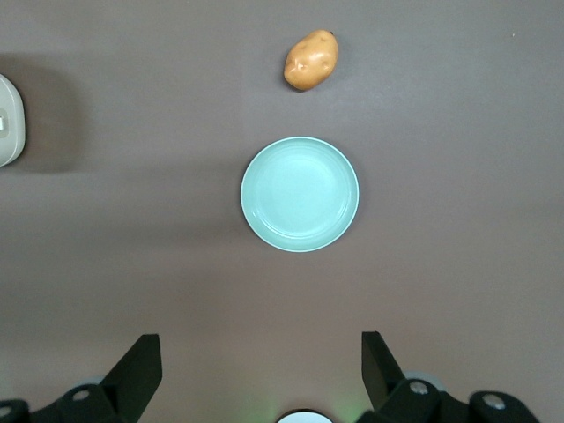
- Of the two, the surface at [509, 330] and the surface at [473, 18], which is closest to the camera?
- Looks like the surface at [473, 18].
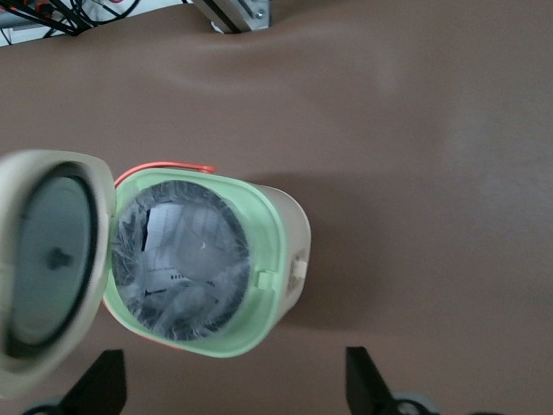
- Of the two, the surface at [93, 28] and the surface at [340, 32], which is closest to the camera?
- Looks like the surface at [340, 32].
